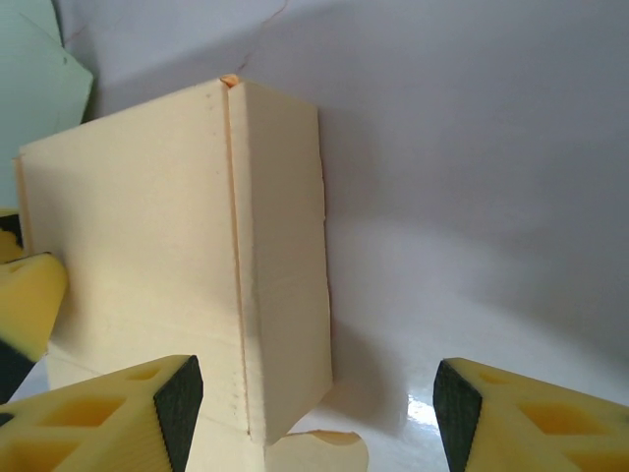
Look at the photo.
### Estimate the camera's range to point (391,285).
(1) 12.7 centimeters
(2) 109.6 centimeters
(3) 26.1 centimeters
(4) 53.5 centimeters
(1)

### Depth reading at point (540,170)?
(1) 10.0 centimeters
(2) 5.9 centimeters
(1)

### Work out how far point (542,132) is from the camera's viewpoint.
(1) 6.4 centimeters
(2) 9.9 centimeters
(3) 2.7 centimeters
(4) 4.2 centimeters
(2)

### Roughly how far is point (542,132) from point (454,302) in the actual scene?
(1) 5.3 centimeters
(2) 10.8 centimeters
(1)

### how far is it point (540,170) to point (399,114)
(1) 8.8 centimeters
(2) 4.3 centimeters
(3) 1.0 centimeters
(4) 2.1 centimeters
(2)

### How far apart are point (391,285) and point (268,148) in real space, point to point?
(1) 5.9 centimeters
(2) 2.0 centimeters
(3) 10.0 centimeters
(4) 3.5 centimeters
(1)

